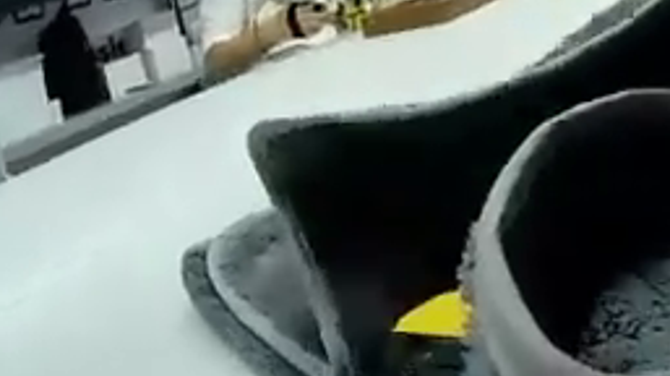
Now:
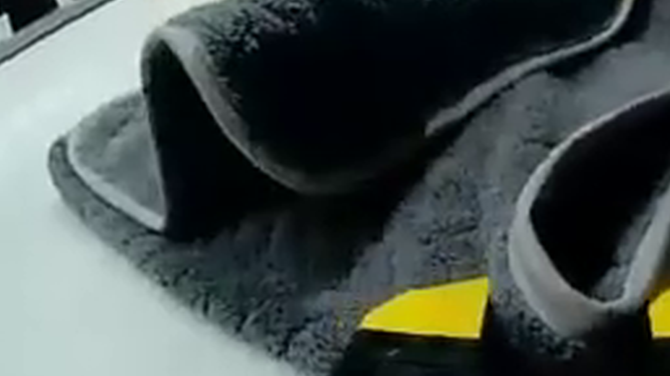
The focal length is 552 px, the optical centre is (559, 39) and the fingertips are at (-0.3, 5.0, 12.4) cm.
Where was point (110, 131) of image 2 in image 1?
[257, 249]
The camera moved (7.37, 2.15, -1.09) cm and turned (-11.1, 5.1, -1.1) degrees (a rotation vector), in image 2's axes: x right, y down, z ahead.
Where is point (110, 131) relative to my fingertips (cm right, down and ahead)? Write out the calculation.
Match in image 1: (257, 249)
Lens distortion: too large to triangulate
Depth by eye: about 22.4 cm
Right of the camera: about -24.5 cm
Down from the camera: about 5.0 cm
Offset = (right, down, depth) - fingertips = (-24.5, 5.0, 22.4) - (-0.3, 5.0, 12.4) = (-24.2, 0.0, 10.0) cm
If I closed now, would that point be between the fingertips? no
